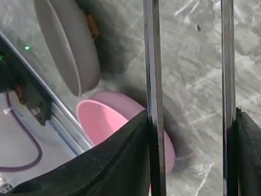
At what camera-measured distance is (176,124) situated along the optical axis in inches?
13.60

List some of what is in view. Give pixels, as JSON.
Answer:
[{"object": "round pink bowl", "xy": [118, 117]}]

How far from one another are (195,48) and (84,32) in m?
0.105

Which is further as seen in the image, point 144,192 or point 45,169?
point 45,169

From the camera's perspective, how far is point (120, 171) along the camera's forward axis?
0.097m

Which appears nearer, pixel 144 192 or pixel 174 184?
pixel 144 192

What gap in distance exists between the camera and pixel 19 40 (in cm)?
54.4

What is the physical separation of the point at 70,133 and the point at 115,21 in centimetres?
24.4

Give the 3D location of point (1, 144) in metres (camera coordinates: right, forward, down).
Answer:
(-0.268, 0.876, 0.098)

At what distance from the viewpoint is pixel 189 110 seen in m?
0.322

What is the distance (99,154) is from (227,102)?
5.9cm

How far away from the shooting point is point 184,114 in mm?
330

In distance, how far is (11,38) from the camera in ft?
1.854

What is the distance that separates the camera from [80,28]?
1.097 feet

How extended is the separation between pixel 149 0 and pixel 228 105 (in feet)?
0.160

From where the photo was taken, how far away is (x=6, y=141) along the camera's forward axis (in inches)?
32.68

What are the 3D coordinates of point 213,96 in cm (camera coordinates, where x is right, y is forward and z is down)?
(6.5, 29.0, -0.1)
